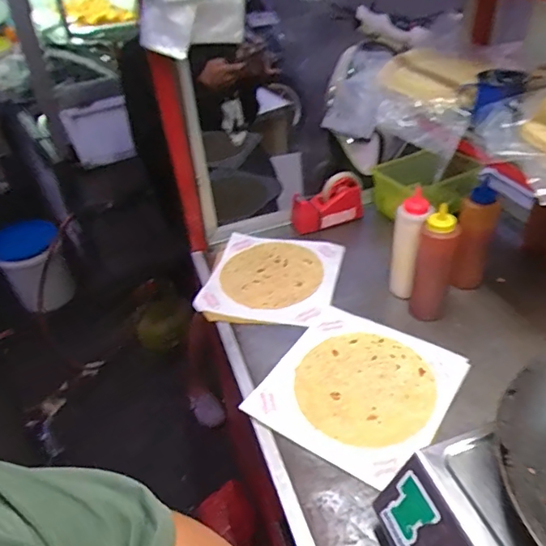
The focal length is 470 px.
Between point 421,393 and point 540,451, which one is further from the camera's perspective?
point 421,393

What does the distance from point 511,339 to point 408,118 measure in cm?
40.9

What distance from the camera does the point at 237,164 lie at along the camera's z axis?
1576mm

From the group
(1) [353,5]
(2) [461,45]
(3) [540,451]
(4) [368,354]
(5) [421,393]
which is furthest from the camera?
(1) [353,5]

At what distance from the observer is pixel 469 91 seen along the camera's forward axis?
0.761m

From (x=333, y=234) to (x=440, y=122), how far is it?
15.25 inches

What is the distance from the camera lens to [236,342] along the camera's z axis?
0.828 metres

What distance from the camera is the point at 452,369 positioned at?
2.356 ft

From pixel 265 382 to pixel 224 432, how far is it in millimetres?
1349

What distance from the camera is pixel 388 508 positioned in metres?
0.520

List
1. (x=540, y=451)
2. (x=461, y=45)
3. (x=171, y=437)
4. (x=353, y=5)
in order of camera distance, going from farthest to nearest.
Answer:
1. (x=353, y=5)
2. (x=171, y=437)
3. (x=461, y=45)
4. (x=540, y=451)

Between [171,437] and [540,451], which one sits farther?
[171,437]

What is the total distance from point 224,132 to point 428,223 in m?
0.912

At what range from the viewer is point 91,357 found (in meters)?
2.222

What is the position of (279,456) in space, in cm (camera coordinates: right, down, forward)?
(0.9, 25.1, 64.5)

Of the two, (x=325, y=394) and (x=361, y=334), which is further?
(x=361, y=334)

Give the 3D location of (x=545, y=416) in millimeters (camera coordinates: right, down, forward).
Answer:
(277, 146, 481)

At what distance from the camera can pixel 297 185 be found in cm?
230.4

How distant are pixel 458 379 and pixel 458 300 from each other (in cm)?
16.7

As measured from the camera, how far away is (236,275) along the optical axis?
0.970 meters

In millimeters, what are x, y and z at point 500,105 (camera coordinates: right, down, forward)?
(324, -238, 673)

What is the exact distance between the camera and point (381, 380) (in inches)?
28.49

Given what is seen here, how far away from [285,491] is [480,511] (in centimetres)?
25.0
